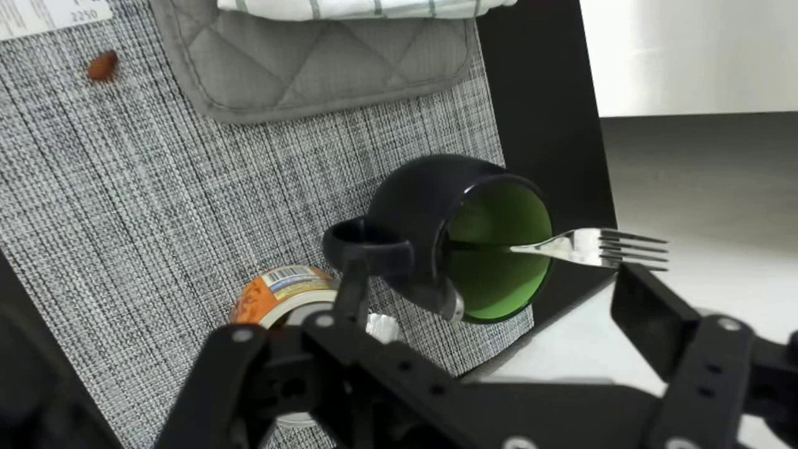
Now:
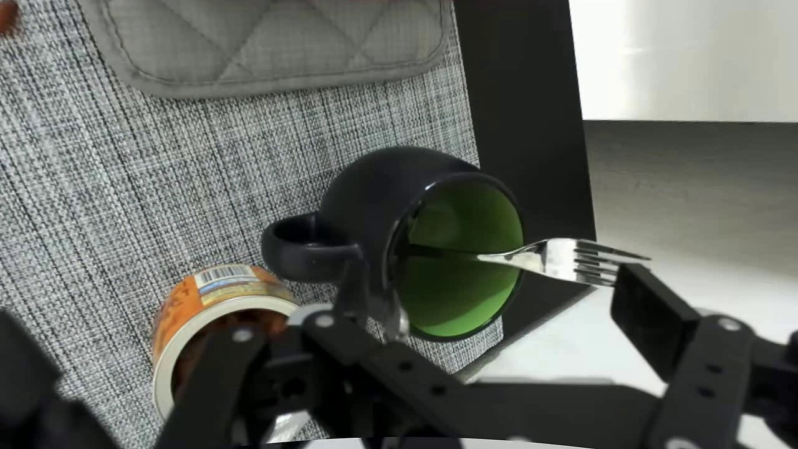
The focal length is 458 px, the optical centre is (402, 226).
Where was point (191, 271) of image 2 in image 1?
[258, 273]
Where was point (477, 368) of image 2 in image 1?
[510, 355]
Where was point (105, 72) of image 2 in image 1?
[185, 105]
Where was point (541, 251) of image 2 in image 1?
[568, 240]
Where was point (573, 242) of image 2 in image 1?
[597, 231]
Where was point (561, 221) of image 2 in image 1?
[583, 212]
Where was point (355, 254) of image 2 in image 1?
[407, 250]
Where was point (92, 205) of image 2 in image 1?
[176, 219]
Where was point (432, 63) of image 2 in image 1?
[459, 77]
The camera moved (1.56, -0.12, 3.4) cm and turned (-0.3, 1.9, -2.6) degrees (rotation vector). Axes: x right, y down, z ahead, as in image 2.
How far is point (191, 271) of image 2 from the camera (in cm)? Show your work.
Same point in image 1: (258, 273)
Lens distortion: small
With the camera's turn undone = (258, 273) rotated by (0.3, -1.9, 2.6) degrees = (239, 264)
Parallax in x = 239 - 191 = 48 px
Pixels from centre = 239 - 402 = -163 px
Depth = (focal length * move right - pixels from centre * move ahead) / parallax = (458 * 1.56 - (-163) * 3.4) / 48 = (714.48 - (-554.2)) / 48 = 1268.68 / 48 = 26.4 cm
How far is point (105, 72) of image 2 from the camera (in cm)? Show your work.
Same point in image 1: (185, 105)
Lens distortion: small
With the camera's turn undone = (185, 105) rotated by (0.3, -1.9, 2.6) degrees = (172, 90)
Parallax in x = 172 - 105 = 67 px
Pixels from centre = 172 - 402 = -230 px
Depth = (focal length * move right - pixels from centre * move ahead) / parallax = (458 * 1.56 - (-230) * 3.4) / 67 = (714.48 - (-782)) / 67 = 1496.48 / 67 = 22.3 cm
